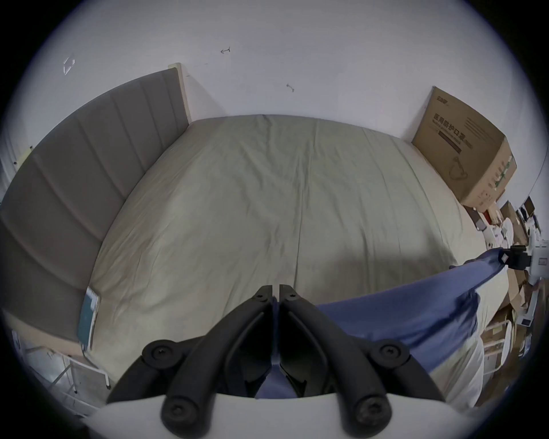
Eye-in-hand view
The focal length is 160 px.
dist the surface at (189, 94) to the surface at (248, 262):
0.967 m
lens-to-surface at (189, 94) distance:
0.651 m
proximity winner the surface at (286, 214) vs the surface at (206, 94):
The surface at (286, 214)
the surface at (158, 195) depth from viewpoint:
0.396 m
